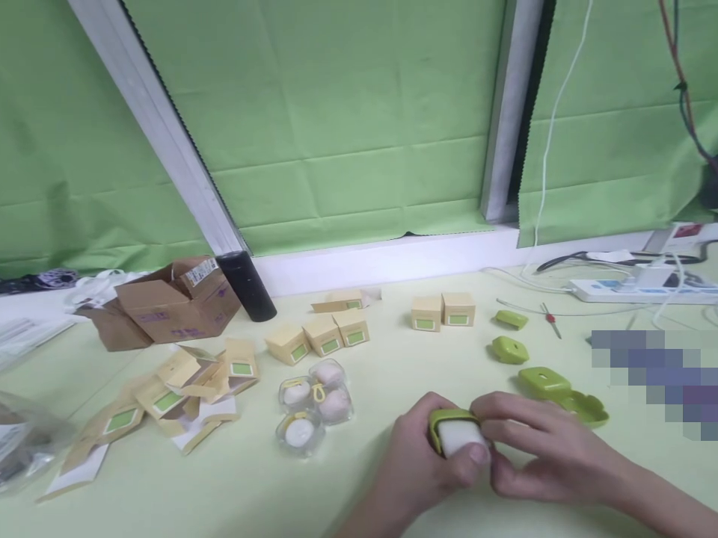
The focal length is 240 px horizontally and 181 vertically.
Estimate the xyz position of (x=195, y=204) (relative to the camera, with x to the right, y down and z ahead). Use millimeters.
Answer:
(-410, -212, 570)

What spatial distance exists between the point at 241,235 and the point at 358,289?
0.392 m

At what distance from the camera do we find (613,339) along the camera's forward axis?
1.309ft

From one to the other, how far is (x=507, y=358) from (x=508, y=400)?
217mm

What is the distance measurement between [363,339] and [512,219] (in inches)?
24.22

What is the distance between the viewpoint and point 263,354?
17.44 inches

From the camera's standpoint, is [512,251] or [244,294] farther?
[512,251]

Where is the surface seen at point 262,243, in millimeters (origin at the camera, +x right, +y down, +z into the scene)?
(-281, -95, 672)

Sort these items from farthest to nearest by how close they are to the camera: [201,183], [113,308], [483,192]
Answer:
1. [483,192]
2. [201,183]
3. [113,308]

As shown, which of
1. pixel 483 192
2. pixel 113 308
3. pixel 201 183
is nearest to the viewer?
pixel 113 308

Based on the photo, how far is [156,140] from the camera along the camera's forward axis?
1.571 feet

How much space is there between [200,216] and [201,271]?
0.215 m

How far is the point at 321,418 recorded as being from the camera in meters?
0.303

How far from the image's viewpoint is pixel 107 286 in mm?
505

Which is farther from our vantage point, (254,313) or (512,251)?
(512,251)

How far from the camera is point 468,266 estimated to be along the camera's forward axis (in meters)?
0.692

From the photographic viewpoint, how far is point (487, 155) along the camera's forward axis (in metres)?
0.621

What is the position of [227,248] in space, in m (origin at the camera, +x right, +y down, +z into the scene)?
(-0.368, -0.077, 0.644)

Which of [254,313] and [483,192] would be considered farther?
[483,192]

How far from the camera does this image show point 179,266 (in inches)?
23.29

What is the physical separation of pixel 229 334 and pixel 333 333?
0.888 feet

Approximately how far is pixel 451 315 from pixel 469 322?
3.5cm

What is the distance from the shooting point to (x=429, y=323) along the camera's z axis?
1.521 ft
